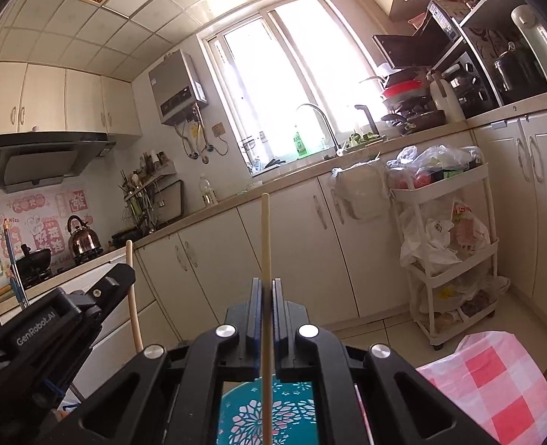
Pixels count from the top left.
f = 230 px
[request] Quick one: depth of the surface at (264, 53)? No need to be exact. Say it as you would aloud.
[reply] One hundred forty-two centimetres.
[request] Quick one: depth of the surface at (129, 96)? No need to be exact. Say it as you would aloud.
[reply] One hundred fifty-eight centimetres.
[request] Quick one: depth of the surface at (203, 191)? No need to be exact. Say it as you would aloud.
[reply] One hundred fifty-two centimetres.
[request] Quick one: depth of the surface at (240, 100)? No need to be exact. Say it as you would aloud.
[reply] One hundred fifty-three centimetres.
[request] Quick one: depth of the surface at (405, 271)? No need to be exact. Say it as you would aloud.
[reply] Eighty-four centimetres.
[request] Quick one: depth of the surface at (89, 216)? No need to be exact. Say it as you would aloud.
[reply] One hundred thirty-nine centimetres.
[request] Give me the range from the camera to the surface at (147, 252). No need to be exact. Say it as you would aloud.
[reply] One hundred twenty centimetres.
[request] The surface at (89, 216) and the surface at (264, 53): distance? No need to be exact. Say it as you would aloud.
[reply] One hundred eighty-five centimetres.
